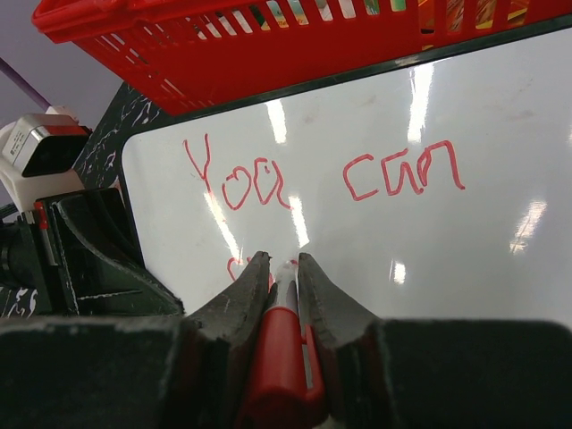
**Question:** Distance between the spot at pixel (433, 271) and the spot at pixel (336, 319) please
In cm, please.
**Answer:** 12.5 centimetres

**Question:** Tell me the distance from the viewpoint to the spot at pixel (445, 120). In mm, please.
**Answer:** 171 millimetres

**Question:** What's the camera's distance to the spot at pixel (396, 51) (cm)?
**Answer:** 23.3 centimetres

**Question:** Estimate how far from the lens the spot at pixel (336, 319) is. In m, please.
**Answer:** 0.079 metres

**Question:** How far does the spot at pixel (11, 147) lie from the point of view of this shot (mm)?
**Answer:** 246 millimetres

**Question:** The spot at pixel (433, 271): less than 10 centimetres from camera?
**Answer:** no

